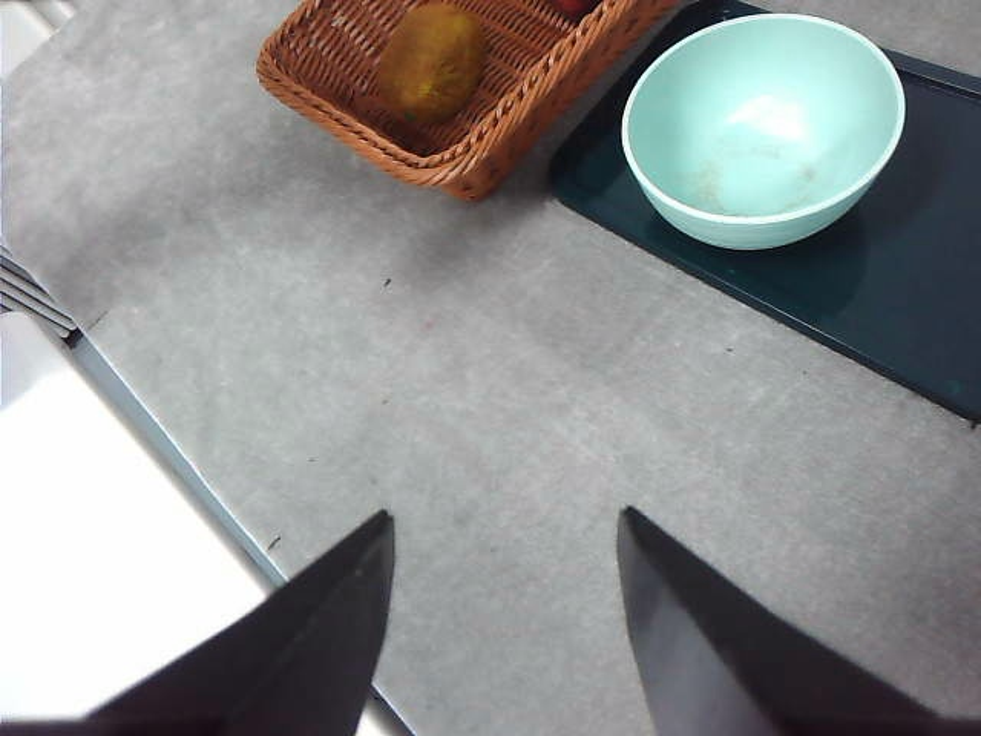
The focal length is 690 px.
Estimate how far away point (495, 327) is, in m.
0.38
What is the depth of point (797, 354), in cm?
32.5
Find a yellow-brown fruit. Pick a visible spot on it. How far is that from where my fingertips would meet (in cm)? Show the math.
Where the fingertips would meet: at (508, 532), depth ≈ 12.3 cm
Yellow-brown fruit: at (433, 59), depth ≈ 40.1 cm
Forward = object depth - fingertip depth = 40.1 - 12.3 = 27.8 cm
Right of the fingertips ≈ -4.1 cm
Down from the fingertips ≈ -20.7 cm
Total distance = √(forward² + right² + down²) = √(27.8² + (-4.1)² + (-20.7)²) = 34.9 cm
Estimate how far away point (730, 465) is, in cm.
31.2
